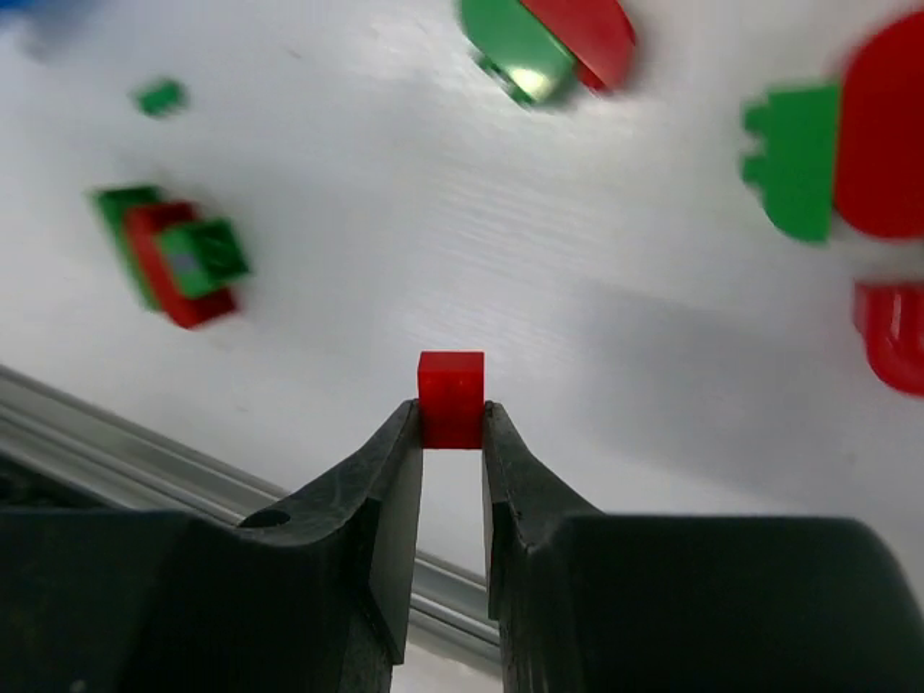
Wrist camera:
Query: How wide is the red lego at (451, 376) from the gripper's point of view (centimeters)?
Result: Maybe 1.6cm.
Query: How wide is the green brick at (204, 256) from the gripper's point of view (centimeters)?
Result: Maybe 3.4cm.
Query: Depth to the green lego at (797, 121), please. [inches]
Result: About 6.5in from the camera.
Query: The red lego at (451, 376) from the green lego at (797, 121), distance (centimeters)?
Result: They're about 12.8cm apart.
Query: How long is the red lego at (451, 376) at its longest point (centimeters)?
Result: About 2.4cm.
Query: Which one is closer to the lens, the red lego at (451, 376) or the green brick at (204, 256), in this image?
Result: It's the red lego.
